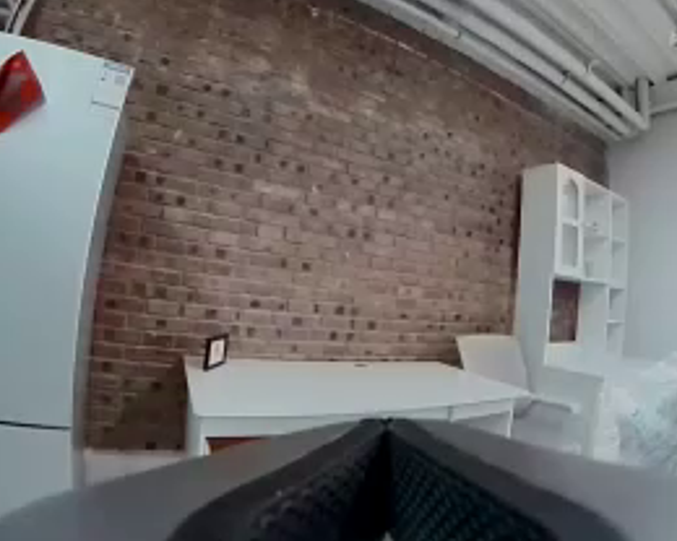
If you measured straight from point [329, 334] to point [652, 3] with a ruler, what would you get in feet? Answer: 9.2 feet
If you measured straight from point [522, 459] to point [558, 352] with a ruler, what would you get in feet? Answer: 8.2 feet
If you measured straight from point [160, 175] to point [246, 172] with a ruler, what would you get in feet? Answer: 1.1 feet
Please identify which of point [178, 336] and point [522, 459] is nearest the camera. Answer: point [522, 459]
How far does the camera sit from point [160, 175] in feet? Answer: 4.7 feet
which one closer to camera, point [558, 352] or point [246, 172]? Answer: point [246, 172]
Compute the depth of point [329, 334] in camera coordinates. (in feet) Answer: 5.8 feet
